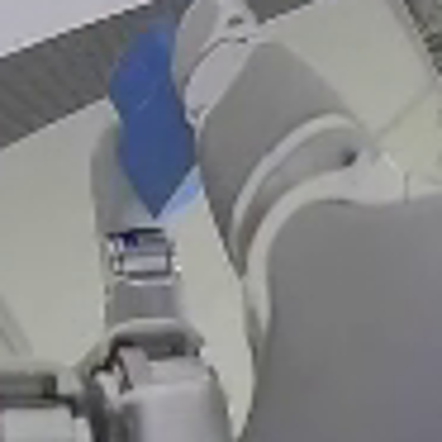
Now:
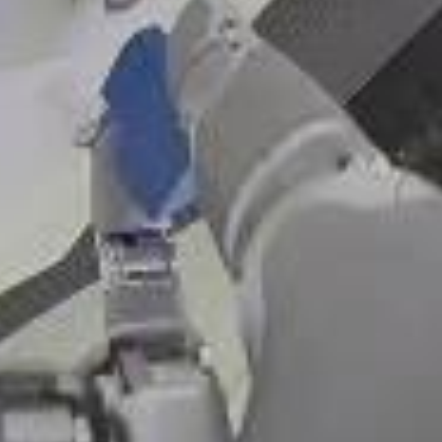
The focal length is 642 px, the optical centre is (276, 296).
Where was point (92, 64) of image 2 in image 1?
out of view
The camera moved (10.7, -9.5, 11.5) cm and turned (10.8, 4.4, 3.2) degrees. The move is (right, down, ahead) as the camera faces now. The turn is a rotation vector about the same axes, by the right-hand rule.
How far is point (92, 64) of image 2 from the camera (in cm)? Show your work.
Same point in image 1: out of view, so can't triangulate
Depth ≈ 16.9 cm
